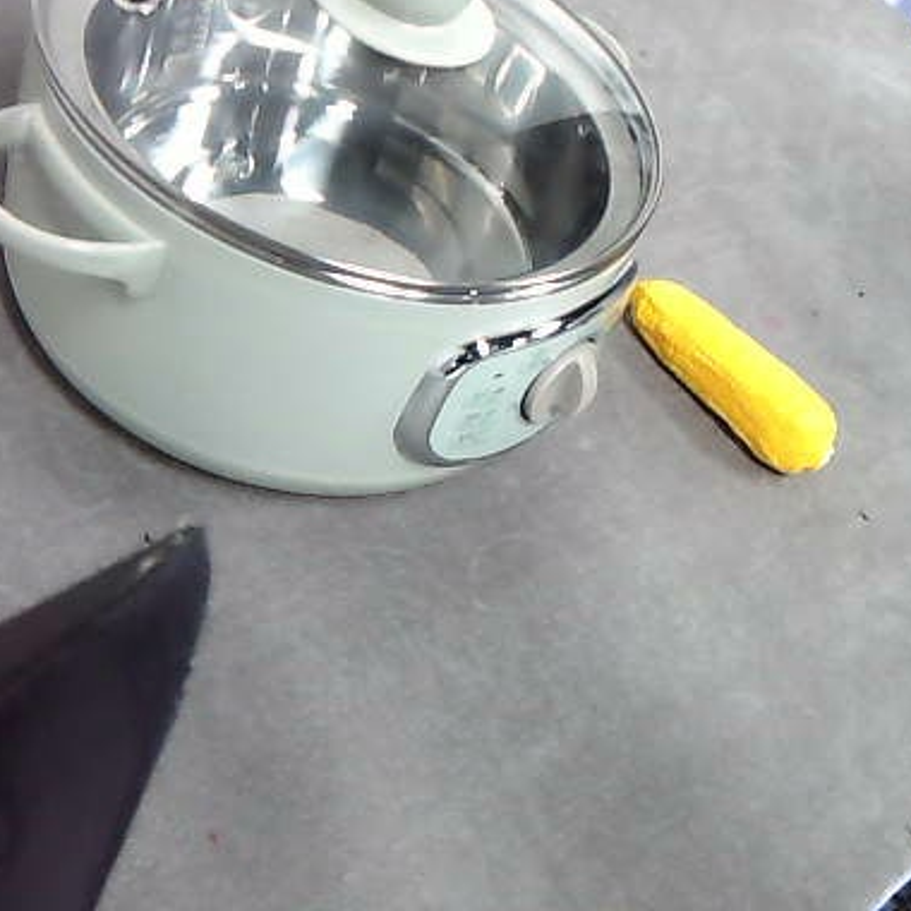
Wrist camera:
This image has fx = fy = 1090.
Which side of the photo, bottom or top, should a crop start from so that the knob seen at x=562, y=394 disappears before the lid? bottom
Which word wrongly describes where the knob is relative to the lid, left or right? left
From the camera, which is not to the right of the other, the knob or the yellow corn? the knob
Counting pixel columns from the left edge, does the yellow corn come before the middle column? no
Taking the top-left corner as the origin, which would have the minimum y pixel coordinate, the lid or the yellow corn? the lid
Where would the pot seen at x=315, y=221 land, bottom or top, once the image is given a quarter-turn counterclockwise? bottom
